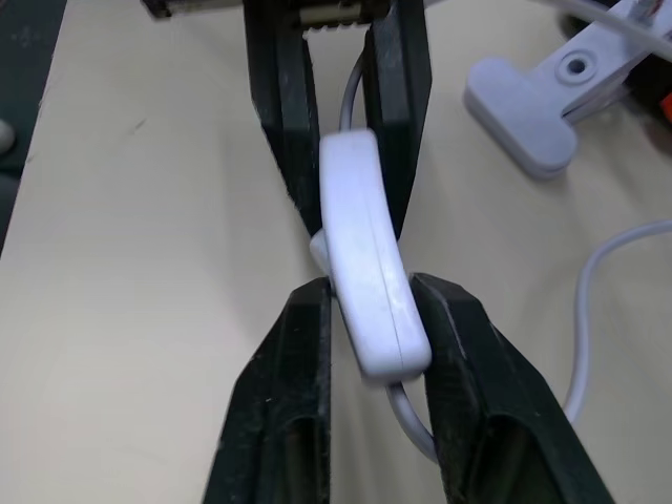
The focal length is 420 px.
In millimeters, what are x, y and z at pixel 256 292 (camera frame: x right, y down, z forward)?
(-31, 17, 173)

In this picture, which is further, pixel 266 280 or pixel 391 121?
pixel 266 280

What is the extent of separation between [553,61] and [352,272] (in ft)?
0.648

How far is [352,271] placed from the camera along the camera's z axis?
3.30 inches

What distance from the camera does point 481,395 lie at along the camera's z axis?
6.1 cm

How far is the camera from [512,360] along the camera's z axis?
66 mm

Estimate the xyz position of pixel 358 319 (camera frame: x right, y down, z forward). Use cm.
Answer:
(0.6, 1.3, 8.2)

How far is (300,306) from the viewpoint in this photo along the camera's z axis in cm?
7.7

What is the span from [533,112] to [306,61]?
0.505 ft

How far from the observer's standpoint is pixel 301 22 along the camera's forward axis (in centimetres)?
10.6

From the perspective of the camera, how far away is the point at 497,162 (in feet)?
0.698

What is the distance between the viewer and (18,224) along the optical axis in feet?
0.595

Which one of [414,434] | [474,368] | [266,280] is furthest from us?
[266,280]

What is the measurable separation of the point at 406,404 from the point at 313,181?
0.055m

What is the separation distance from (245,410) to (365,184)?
53 millimetres

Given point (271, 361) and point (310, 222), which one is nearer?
point (271, 361)

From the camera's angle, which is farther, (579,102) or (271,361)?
(579,102)

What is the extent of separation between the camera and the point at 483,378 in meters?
0.063

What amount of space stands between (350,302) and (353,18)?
0.076 meters

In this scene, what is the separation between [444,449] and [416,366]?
0.049 ft

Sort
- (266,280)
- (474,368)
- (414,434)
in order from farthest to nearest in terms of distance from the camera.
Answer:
1. (266,280)
2. (414,434)
3. (474,368)

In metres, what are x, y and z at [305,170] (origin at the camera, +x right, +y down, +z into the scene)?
(-0.006, -0.019, 0.099)

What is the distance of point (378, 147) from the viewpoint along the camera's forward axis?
4.13 inches
